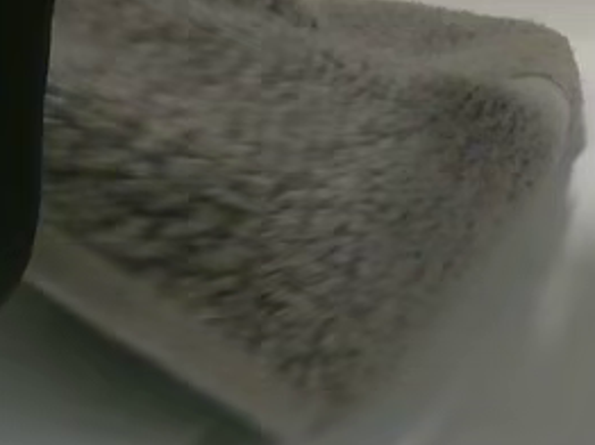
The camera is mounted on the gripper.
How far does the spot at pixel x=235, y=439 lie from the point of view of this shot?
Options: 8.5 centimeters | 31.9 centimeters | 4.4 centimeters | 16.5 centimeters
16.5 centimeters
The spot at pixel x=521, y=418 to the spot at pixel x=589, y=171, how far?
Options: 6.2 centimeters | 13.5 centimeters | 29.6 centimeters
13.5 centimeters
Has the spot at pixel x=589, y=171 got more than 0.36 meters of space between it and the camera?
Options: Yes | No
No
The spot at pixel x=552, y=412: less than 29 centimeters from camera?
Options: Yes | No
Yes
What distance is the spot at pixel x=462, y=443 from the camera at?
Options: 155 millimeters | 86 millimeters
155 millimeters
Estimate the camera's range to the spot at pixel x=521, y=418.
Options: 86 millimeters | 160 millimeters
160 millimeters
